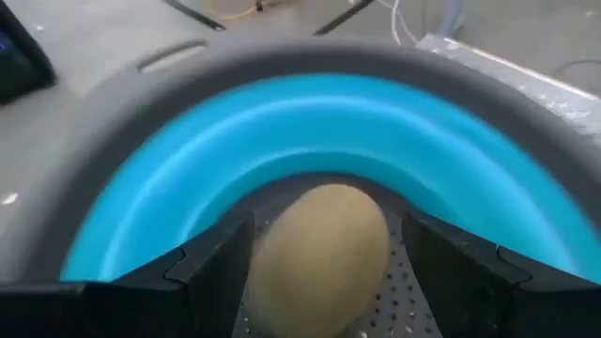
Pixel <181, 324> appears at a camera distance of 0.2 feet.
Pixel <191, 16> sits 7.0 feet from the camera.
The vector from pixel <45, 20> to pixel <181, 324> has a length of 9.3 feet.
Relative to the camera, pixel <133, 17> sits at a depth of 6.9 feet.
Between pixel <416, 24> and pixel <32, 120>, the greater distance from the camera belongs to pixel <416, 24>.
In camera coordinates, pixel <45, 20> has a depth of 6.7 feet.
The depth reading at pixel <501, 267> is 0.2 feet.
